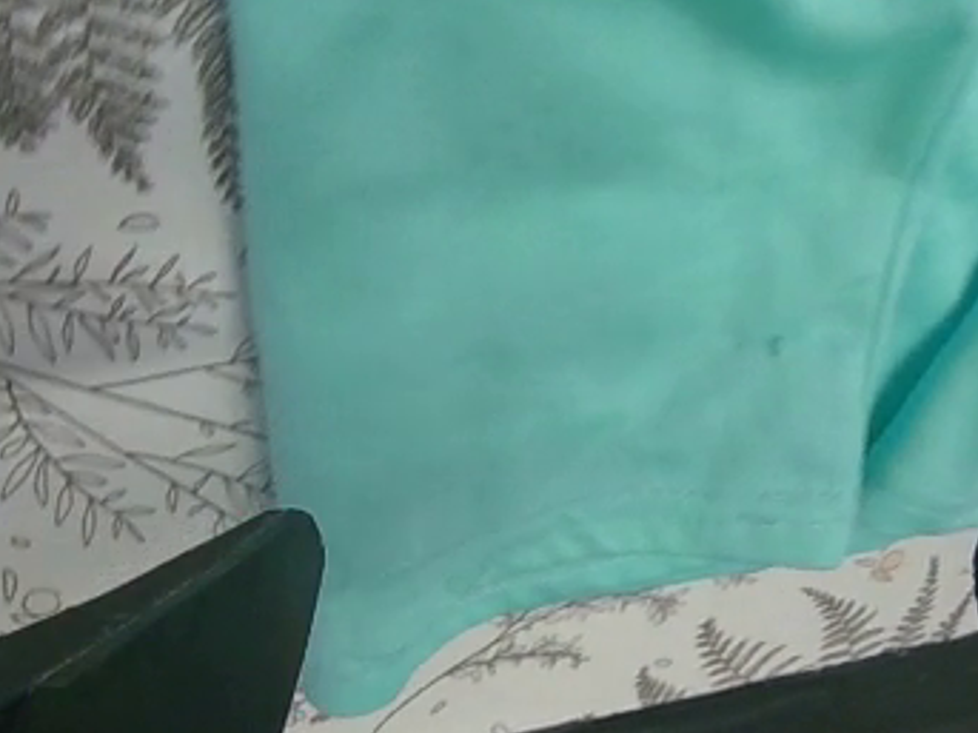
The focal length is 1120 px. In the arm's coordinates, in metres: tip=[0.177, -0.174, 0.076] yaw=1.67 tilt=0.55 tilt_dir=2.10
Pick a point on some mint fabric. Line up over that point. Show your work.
Mint fabric: at (788, 118)
Where the gripper would land: (480, 328)
Gap right in the image ≈ 0.058 m
Gap up in the image ≈ 0.027 m
Image right, in the arm's axes = (cos(yaw), sin(yaw)) = (cos(1.67), sin(1.67)) = (-0.099, 0.995)
Image up, in the arm's axes = (-sin(yaw), cos(yaw)) = (-0.995, -0.099)
Move = gap right × image right + gap up × image up = 0.058 × (-0.099, 0.995) + 0.027 × (-0.995, -0.099) = (-0.033, 0.055) m
Target = tip + move = (0.177, -0.174) + (-0.033, 0.055) = (0.144, -0.119) m
Distance to move = √((-0.033)² + 0.055²) = 0.064 m
Lined up before the move (within 0.02 m)? 0.064 ≥ 0.02, so no
